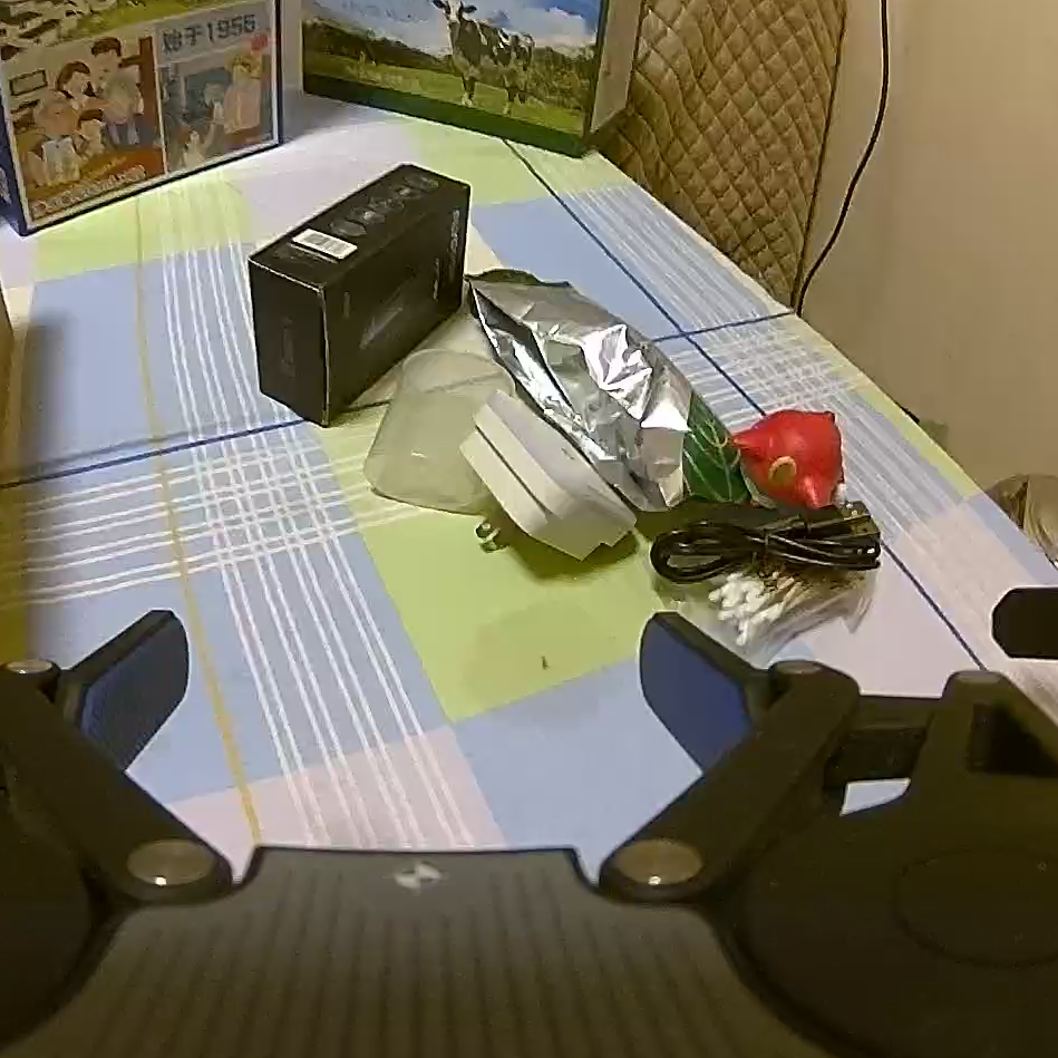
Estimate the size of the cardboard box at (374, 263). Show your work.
Real size ≈ 14.2 cm
Endpoints: (259, 368), (462, 184)
Size in pixels = sqrt((462 - 259)^2 + (368 - 184)^2) = 274 px
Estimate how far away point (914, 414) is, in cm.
93.1
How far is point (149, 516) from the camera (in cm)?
35.1
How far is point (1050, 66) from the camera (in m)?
0.619
